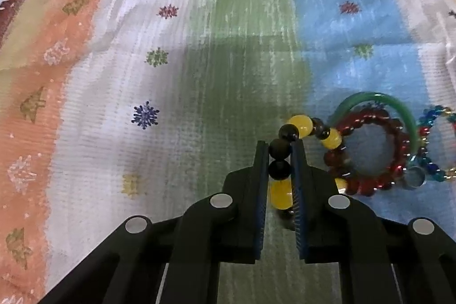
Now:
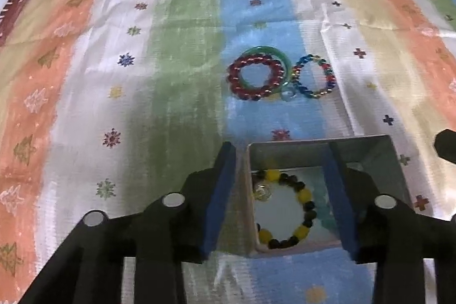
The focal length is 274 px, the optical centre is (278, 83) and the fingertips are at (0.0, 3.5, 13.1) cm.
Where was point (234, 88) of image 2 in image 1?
[339, 175]
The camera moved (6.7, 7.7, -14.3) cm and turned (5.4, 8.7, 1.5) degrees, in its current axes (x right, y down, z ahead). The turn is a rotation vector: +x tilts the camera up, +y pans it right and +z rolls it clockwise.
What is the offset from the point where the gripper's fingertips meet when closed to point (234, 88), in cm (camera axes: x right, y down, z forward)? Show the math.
In image 1: (339, 175)
Lens distortion: small
Corrected for the turn = (339, 175) rotated by (-5.4, -8.7, -1.5) degrees = (301, 201)
Disparity in y = 201 − 88 = 113 px
Pixels from centre = 201 − 83 = 118 px
Depth = (focal length × move down − pixels from centre × move ahead) / disparity = (274 × 7.7 − 118 × (-14.3)) / 113 = (2109.8 − (-1687.4)) / 113 = 3797.2 / 113 = 33.6 cm
Right of the camera = (x − centre x) × depth / focal length = (234 − 278) × 33.6 / 274 = -5.4 cm
Down from the camera = (y − centre y) × depth / focal length = (88 − 83) × 33.6 / 274 = 0.6 cm
From the fingertips = (right, down, depth) − fingertips = (-5.4, 0.6, 33.6) − (0.0, 3.5, 13.1) = (-5.4, -2.9, 20.5) cm
Between the fingers? no
